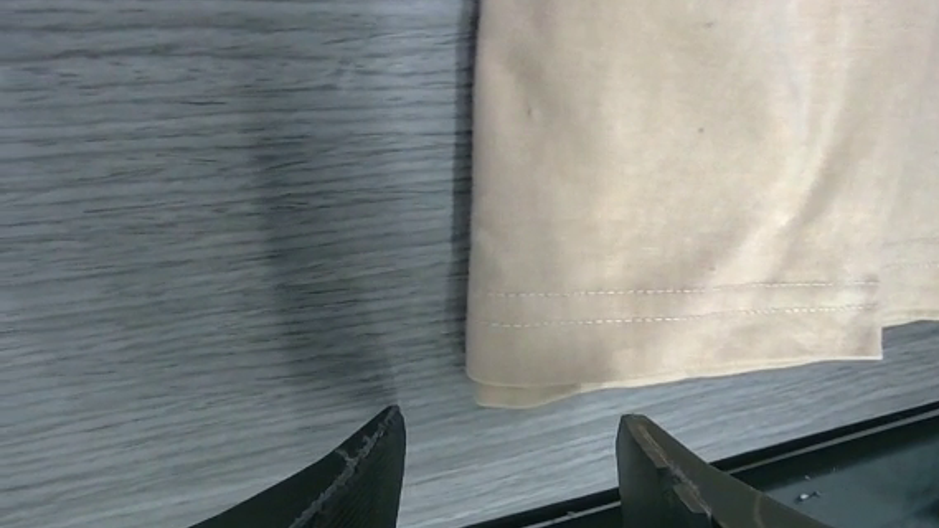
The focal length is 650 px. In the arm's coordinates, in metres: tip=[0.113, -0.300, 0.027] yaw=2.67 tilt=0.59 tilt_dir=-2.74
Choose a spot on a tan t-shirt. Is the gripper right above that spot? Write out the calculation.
Tan t-shirt: pixel (753, 157)
Going straight down, the gripper lands at: (498, 408)
Gap right in the image ~ 0.068 m
Gap up in the image ~ 0.055 m
Image right, in the arm's axes = (cos(yaw), sin(yaw)) = (cos(2.67), sin(2.67)) = (-0.891, 0.454)
Image up, in the arm's axes = (-sin(yaw), cos(yaw)) = (-0.454, -0.891)
Move = gap right * image right + gap up * image up = 0.068 * (-0.891, 0.454) + 0.055 * (-0.454, -0.891) = (-0.086, -0.018) m
Target = tip + move = (0.113, -0.300) + (-0.086, -0.018) = (0.027, -0.318) m
Length of the move = sqrt((-0.086)**2 + (-0.018)**2) = 0.088 m
Lined up (within 0.02 m)? 0.088 >= 0.02, so no
